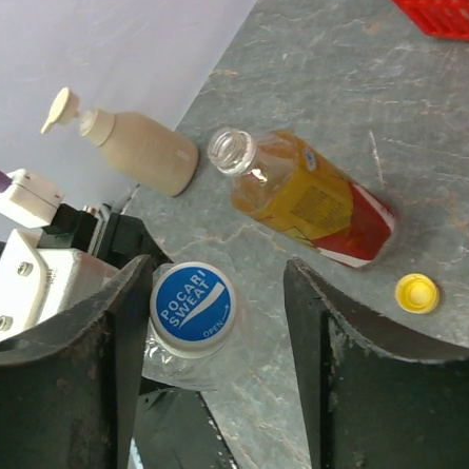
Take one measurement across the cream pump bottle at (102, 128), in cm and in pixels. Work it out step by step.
True size ≈ 20.5 cm
Edge pixels: (52, 103), (192, 175)
Size in the image = √((192 - 52)² + (175 - 103)²) = 157 px
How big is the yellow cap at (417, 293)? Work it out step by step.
True size ≈ 3.1 cm
Edge pixels: (395, 293), (438, 293)
Size in the image = 438 - 395 = 43 px
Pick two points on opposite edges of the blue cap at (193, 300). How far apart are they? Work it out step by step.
True size ≈ 3.1 cm
Edge pixels: (193, 262), (193, 357)
Size in the image = 357 - 262 = 95 px
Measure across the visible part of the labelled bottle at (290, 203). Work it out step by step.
True size ≈ 6.2 cm
Edge pixels: (272, 228), (323, 158)
Size in the image = √((323 - 272)² + (228 - 158)²) = 87 px
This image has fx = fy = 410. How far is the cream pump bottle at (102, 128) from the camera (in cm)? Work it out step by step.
Distance = focal length × true size / size in the image = 410 × 20.5 / 157 = 53.5 cm
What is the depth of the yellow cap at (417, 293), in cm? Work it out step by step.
Distance = focal length × true size / size in the image = 410 × 3.1 / 43 = 29.6 cm
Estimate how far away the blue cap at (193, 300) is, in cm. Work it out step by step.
Distance = focal length × true size / size in the image = 410 × 3.1 / 95 = 13.4 cm
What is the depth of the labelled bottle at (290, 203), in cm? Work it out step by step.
Distance = focal length × true size / size in the image = 410 × 6.2 / 87 = 29.2 cm
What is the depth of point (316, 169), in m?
0.29
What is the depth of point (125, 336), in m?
0.10
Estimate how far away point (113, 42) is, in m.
0.66
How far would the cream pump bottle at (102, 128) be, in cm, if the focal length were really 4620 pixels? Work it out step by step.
Distance = focal length × true size / size in the image = 4620 × 20.5 / 157 = 603.2 cm
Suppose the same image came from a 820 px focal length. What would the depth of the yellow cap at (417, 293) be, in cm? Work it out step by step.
Distance = focal length × true size / size in the image = 820 × 3.1 / 43 = 59.1 cm
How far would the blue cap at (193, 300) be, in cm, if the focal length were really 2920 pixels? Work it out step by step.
Distance = focal length × true size / size in the image = 2920 × 3.1 / 95 = 95.3 cm
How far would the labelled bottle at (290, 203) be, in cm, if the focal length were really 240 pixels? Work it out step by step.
Distance = focal length × true size / size in the image = 240 × 6.2 / 87 = 17.1 cm
